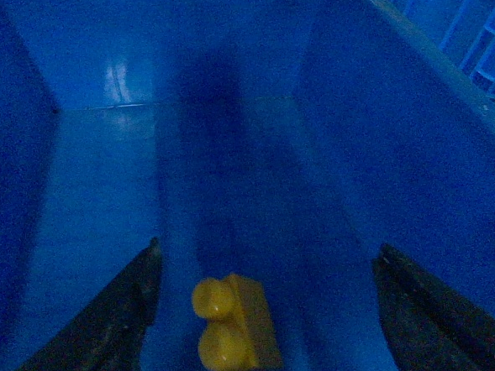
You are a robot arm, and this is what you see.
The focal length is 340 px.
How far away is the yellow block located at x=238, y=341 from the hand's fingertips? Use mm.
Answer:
131
